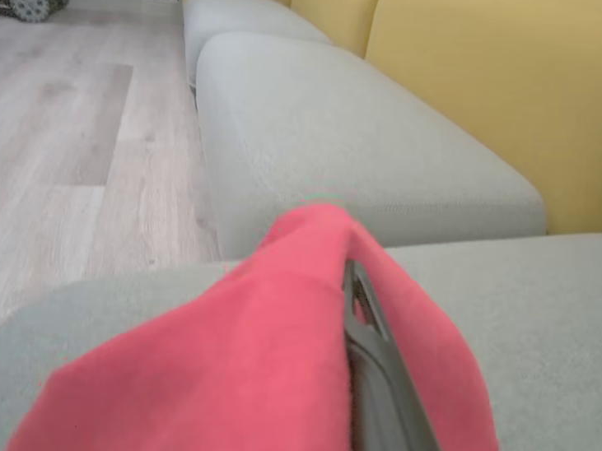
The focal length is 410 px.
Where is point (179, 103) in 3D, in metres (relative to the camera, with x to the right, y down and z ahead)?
(-0.502, -0.512, 1.748)

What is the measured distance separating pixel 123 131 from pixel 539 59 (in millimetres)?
1281

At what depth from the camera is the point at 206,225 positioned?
3.523 ft

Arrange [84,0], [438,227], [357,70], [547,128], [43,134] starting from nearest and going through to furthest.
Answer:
[438,227] < [547,128] < [357,70] < [43,134] < [84,0]

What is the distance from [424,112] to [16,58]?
1.921m

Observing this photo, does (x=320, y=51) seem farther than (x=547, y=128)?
Yes

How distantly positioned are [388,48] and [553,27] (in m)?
0.700

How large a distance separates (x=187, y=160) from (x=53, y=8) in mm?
2171

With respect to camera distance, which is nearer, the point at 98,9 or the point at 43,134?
the point at 43,134

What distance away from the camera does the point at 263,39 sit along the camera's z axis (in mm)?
1343

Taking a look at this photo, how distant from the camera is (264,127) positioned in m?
0.760

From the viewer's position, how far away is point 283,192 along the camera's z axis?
0.606 m

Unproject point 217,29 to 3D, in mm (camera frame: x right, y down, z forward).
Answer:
(-301, -712, 1489)

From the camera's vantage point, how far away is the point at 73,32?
2440 mm

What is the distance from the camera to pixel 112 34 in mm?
2547

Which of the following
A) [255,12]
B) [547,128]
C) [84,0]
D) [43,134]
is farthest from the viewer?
[84,0]

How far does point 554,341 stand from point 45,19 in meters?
3.193

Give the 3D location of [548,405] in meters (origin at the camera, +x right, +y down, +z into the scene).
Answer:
(0.198, 0.145, 0.322)

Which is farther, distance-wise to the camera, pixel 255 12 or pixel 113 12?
pixel 113 12

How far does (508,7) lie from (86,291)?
0.962 meters

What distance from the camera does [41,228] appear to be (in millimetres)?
988

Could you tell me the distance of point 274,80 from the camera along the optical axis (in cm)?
97.0

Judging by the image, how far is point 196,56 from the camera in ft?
5.169
